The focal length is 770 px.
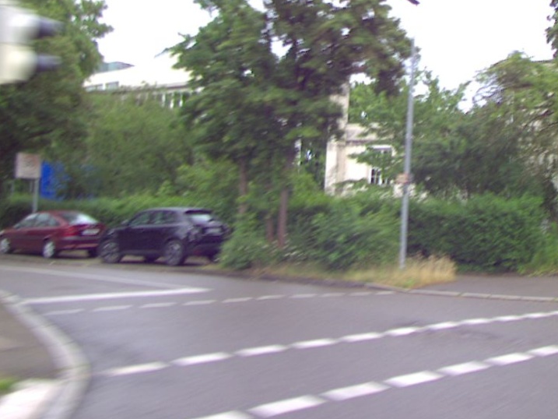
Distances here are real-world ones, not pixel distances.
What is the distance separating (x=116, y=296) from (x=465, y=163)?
493 inches

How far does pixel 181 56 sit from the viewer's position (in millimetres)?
19232

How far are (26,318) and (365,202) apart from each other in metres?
12.4

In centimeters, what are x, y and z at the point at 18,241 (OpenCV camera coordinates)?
(-813, 94, 2512)

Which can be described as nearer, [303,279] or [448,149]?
[303,279]

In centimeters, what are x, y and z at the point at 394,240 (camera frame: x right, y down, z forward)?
(258, 65, 1695)

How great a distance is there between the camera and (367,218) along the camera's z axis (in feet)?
55.5

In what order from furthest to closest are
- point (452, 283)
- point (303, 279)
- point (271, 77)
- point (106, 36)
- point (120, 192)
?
point (106, 36), point (120, 192), point (271, 77), point (303, 279), point (452, 283)

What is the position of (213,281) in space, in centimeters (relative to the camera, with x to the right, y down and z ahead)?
(-127, 137, 1557)

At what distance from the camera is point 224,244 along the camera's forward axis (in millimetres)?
18716

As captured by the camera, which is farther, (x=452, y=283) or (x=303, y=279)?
(x=303, y=279)

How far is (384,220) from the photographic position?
19990 mm

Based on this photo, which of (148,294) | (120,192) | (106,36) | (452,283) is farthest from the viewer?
(106,36)

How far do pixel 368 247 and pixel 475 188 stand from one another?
5.60 m

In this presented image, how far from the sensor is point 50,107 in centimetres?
2722

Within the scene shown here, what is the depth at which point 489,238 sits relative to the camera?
58.7 ft

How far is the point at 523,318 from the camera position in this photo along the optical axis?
1006cm

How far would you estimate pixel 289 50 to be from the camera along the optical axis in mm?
17792

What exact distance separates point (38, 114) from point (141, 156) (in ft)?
29.4

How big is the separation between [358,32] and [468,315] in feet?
24.4

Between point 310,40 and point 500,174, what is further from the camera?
point 500,174

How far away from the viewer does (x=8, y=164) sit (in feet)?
93.8

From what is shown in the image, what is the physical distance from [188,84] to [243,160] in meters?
2.98
